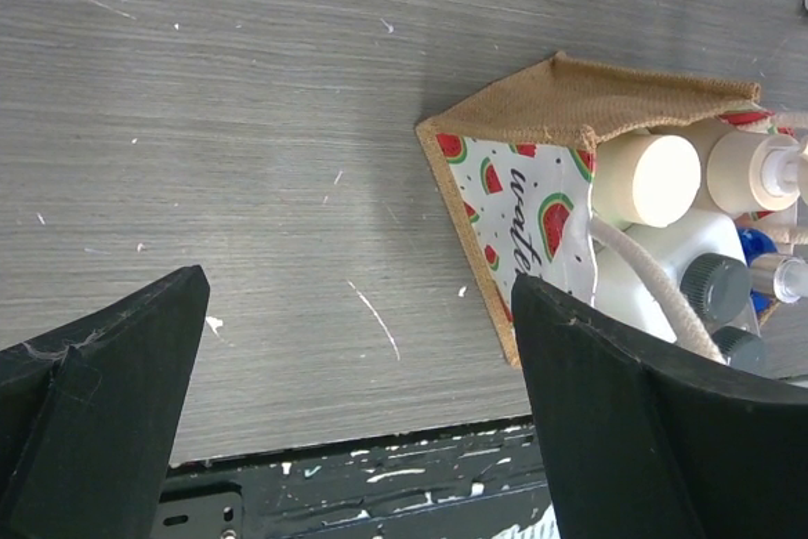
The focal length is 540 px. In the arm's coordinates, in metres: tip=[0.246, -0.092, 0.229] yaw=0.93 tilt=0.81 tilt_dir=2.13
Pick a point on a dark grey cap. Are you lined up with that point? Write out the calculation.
Dark grey cap: at (717, 285)
Going straight down, the gripper lands at: (242, 197)
Gap right in the picture ≈ 0.205 m
Gap up in the picture ≈ -0.031 m
Picture right, in the arm's axes = (cos(yaw), sin(yaw)) = (cos(0.93), sin(0.93)) = (0.598, 0.802)
Picture up, in the arm's axes = (-sin(yaw), cos(yaw)) = (-0.802, 0.598)
Move = gap right · picture right + gap up · picture up = 0.205 · (0.598, 0.802) + (-0.031) · (-0.802, 0.598) = (0.147, 0.146) m
Goal = tip + move = (0.246, -0.092) + (0.147, 0.146) = (0.393, 0.054) m
Length of the move = √(0.147² + 0.146²) = 0.207 m
Lined up (within 0.02 m)? 0.207 ≥ 0.02, so no
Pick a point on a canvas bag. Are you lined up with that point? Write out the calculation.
Canvas bag: at (511, 152)
Going straight down, the gripper lands at: (242, 197)
Gap right in the picture ≈ 0.146 m
Gap up in the picture ≈ 0.032 m
Picture right, in the arm's axes = (cos(yaw), sin(yaw)) = (cos(0.93), sin(0.93)) = (0.598, 0.802)
Picture up, in the arm's axes = (-sin(yaw), cos(yaw)) = (-0.802, 0.598)
Move = gap right · picture right + gap up · picture up = 0.146 · (0.598, 0.802) + 0.032 · (-0.802, 0.598) = (0.062, 0.136) m
Goal = tip + move = (0.246, -0.092) + (0.062, 0.136) = (0.308, 0.044) m
Length of the move = √(0.062² + 0.136²) = 0.149 m
Lined up (within 0.02 m)? 0.149 ≥ 0.02, so no
